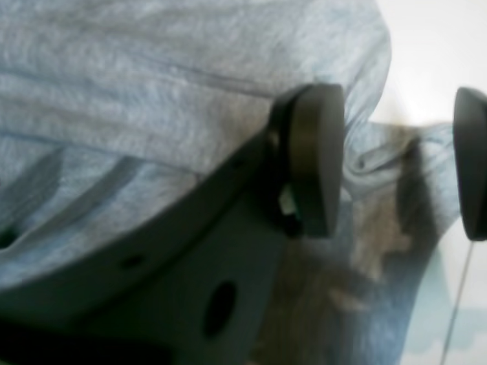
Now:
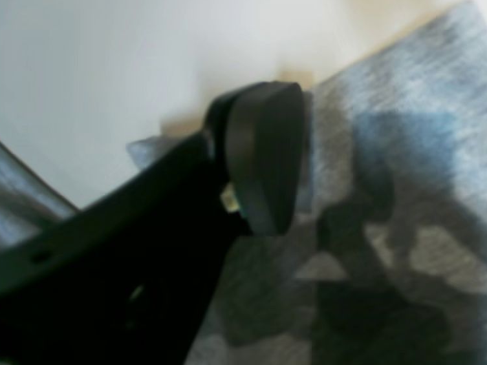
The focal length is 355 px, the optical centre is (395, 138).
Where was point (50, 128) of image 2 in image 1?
out of view
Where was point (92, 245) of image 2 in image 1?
on the gripper
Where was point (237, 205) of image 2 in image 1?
on the gripper
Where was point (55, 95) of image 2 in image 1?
out of view
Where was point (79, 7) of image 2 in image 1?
out of view
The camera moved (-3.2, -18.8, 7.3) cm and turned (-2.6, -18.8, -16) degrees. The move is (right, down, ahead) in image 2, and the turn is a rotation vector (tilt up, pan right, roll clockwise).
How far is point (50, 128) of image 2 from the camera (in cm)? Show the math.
Match in image 1: out of view, so can't triangulate
Estimated depth ≈ 15.0 cm
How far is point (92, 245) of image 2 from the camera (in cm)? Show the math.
Match in image 1: it moves with the camera, so can't triangulate
Estimated depth ≈ 5.0 cm
